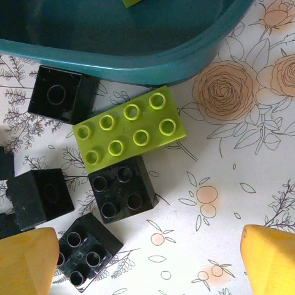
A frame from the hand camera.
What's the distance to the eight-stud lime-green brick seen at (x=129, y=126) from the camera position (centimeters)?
About 14.0 cm from the camera.
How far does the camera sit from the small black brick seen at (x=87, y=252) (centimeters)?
14.2 cm, roughly.
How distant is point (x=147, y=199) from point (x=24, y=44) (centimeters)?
About 9.7 cm apart.
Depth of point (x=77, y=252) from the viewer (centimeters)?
Around 14.3 cm.
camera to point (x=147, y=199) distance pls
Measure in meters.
About 0.136 m.
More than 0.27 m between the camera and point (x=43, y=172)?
no
